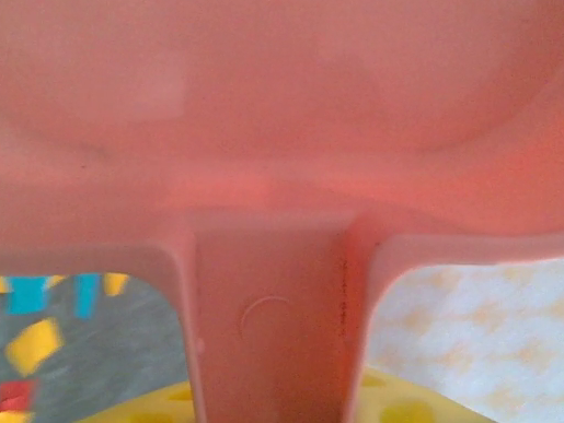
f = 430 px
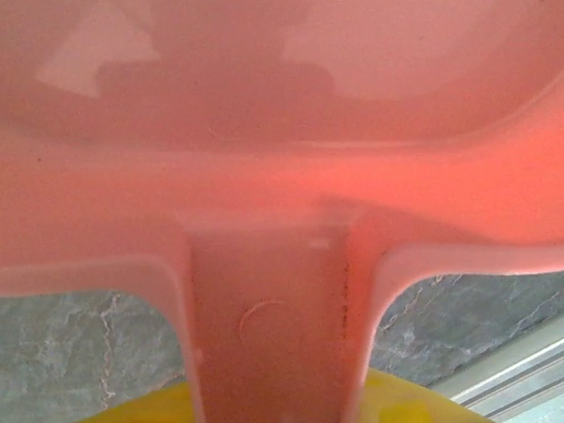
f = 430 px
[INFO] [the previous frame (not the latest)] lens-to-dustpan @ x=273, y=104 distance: 8.5 cm
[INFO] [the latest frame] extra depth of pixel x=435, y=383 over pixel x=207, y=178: 13.5 cm
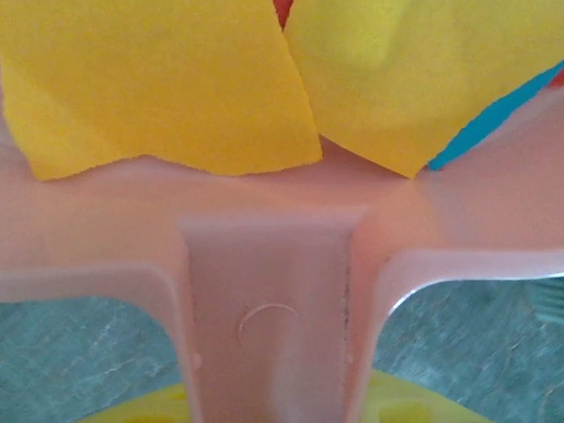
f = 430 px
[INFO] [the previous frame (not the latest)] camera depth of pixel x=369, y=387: 7.4 cm
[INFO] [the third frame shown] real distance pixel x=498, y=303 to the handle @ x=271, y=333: 44.9 cm
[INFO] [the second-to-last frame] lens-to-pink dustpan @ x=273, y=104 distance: 7.7 cm
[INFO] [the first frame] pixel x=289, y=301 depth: 6.4 cm
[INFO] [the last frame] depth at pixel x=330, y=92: 6.8 cm
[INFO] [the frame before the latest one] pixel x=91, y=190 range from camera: 6.7 cm
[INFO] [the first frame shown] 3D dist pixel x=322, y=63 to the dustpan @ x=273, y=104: 1.2 cm
